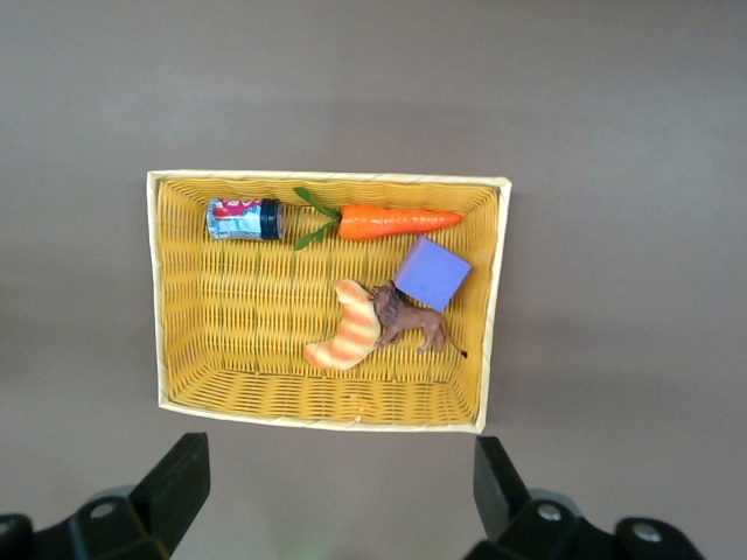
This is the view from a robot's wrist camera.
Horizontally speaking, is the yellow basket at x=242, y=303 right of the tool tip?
no

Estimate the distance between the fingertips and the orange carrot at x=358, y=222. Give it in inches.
14 inches

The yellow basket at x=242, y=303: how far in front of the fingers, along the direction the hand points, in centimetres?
40 centimetres

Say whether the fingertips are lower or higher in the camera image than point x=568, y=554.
higher

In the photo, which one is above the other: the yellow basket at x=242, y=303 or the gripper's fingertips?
the yellow basket at x=242, y=303

